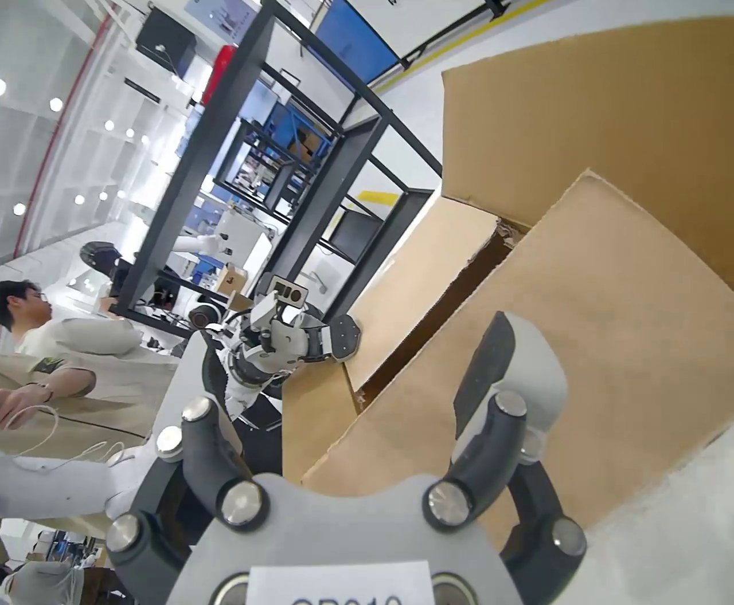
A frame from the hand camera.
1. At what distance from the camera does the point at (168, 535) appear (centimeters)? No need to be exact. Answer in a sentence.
The z-distance from the camera to the point at (168, 535) is 6 centimeters.
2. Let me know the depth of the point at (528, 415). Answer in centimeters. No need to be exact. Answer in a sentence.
From the lens, the point at (528, 415) is about 8 centimeters away.
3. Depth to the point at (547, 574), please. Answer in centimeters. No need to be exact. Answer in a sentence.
Looking through the camera, the point at (547, 574) is about 6 centimeters away.
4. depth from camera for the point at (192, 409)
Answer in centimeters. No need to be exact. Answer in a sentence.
Relative to the camera, the point at (192, 409) sits at a depth of 8 centimeters.
